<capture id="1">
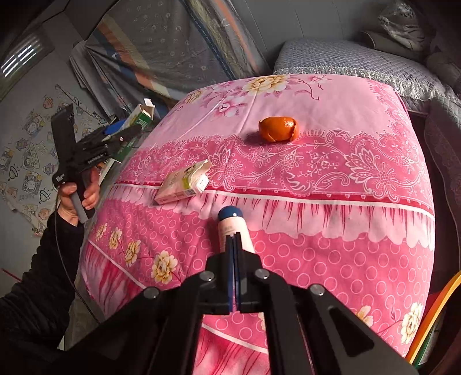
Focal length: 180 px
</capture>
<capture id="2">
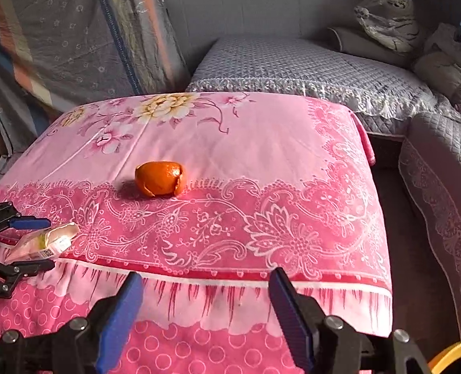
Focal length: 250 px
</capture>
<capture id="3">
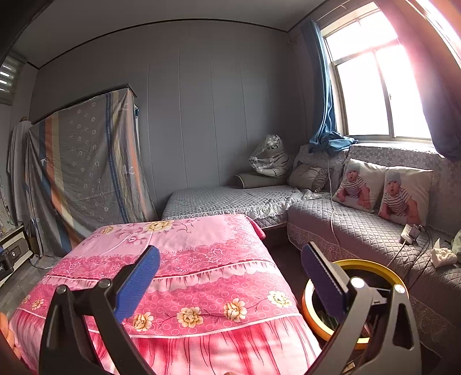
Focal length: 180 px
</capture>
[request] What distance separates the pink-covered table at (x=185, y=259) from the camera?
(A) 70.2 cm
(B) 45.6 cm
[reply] B
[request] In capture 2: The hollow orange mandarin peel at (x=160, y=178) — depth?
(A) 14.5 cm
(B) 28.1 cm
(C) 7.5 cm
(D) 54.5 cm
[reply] B
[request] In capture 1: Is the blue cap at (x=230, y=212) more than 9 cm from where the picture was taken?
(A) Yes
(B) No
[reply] A
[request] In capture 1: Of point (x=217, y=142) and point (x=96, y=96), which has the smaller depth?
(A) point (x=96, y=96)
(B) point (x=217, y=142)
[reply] B
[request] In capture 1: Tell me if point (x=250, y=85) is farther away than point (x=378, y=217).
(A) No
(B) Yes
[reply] B
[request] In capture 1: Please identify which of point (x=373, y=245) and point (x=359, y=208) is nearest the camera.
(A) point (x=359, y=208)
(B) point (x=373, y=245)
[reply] B
